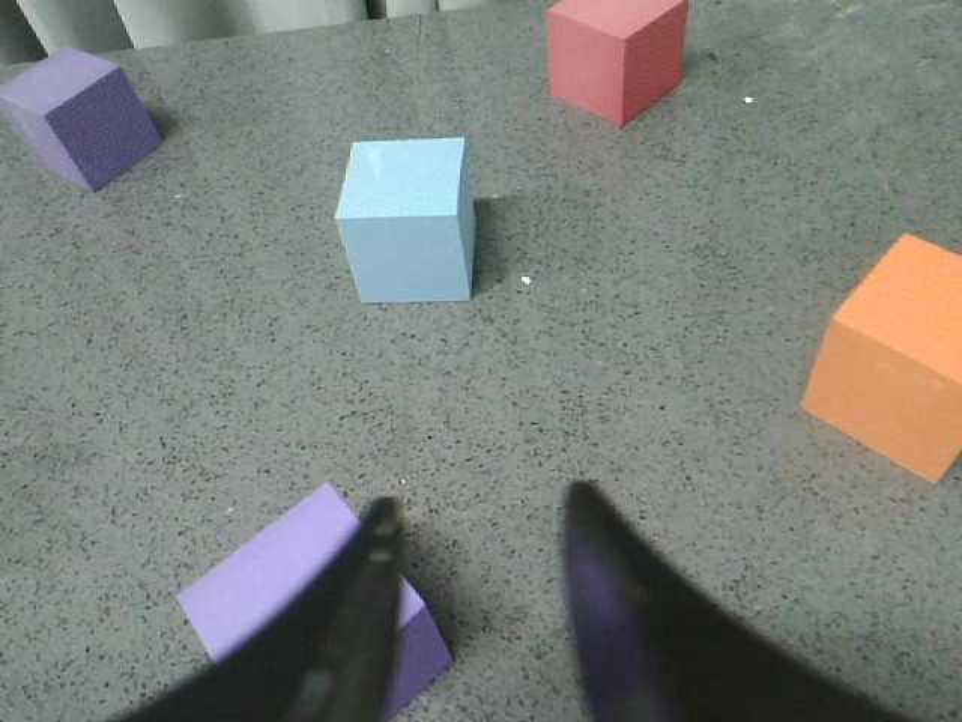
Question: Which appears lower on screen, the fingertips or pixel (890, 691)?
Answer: Pixel (890, 691).

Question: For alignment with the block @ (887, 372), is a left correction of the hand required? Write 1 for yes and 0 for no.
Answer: 0

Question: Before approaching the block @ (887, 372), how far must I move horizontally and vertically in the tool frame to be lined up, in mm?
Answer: Right: 151 mm, then down: 38 mm.

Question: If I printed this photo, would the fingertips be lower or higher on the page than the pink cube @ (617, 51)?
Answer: Lower.

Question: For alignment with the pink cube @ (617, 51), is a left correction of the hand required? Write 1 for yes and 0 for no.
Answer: 0

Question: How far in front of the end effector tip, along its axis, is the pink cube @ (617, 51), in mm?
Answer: 374 mm.

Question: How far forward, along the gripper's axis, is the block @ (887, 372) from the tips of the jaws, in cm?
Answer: 16.4 cm.

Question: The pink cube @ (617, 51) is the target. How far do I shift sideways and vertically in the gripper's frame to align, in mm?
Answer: Right: 77 mm, then up: 78 mm.

